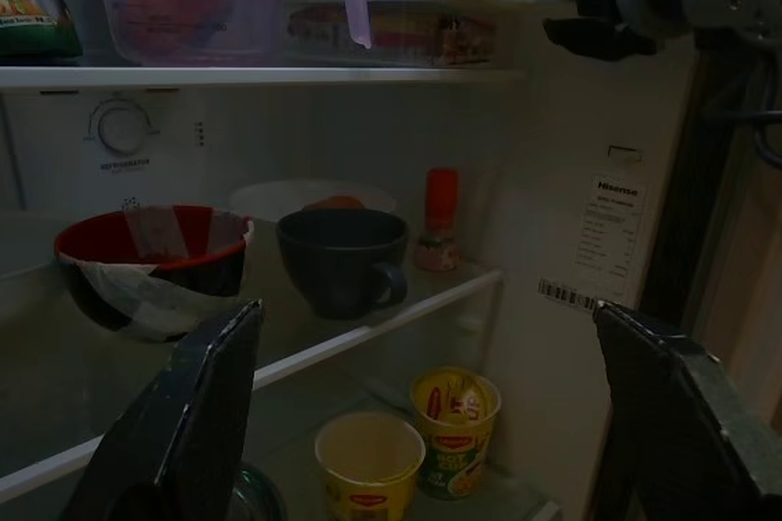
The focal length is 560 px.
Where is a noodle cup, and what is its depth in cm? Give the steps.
Location: (456, 424)
Edge pixels: (452, 366), (466, 495)
Span in pixels = sqrt((466 - 452)**2 + (495 - 366)**2) = 130 px
Real span ~ 12.0 cm
Distance = focal length * real span / span in pixels = 560 * 12.0 / 130 = 51.7 cm
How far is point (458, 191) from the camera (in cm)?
48.3
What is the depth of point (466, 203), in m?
0.52
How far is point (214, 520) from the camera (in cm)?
7.7
